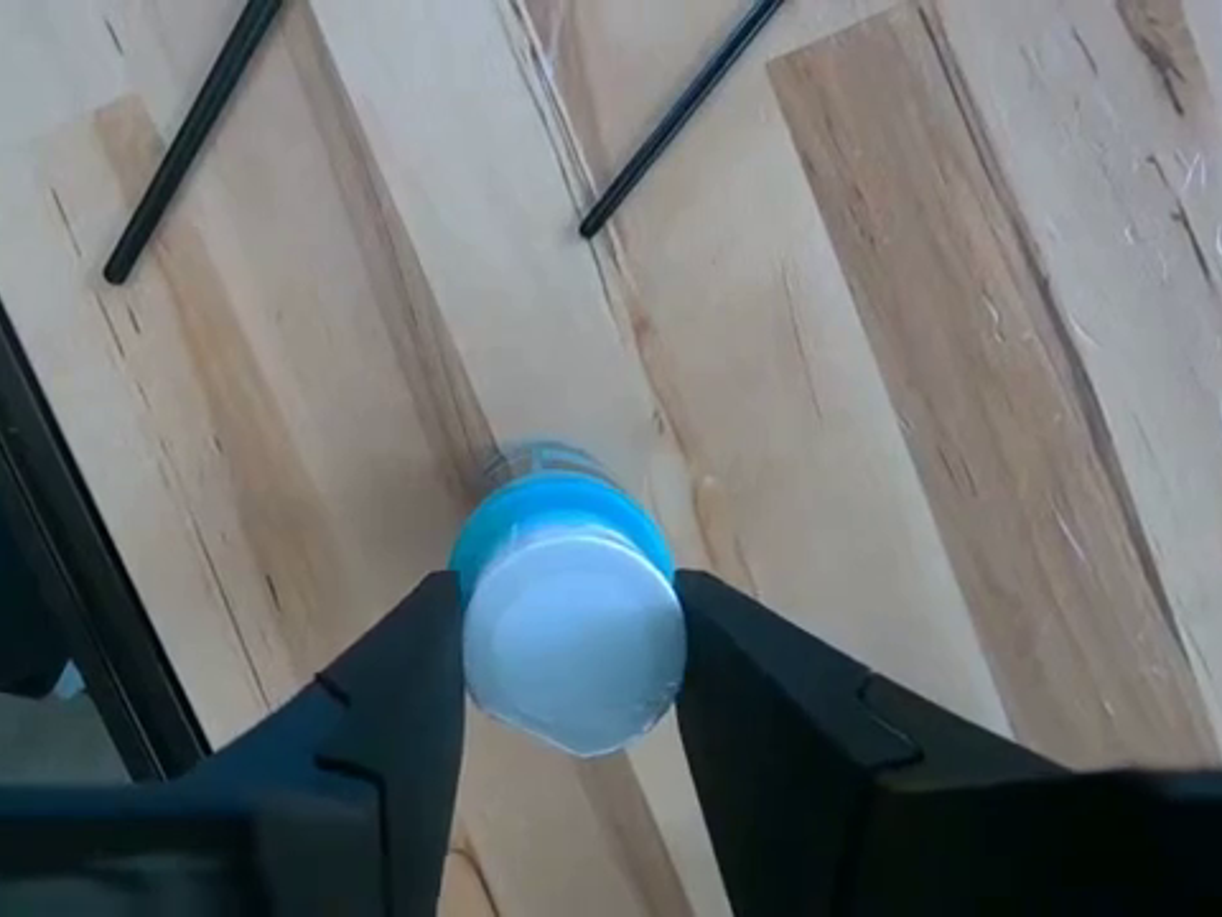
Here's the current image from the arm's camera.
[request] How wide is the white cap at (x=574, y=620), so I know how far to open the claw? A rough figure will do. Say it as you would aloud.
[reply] three centimetres
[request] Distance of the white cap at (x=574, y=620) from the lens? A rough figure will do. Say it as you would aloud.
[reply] ten centimetres
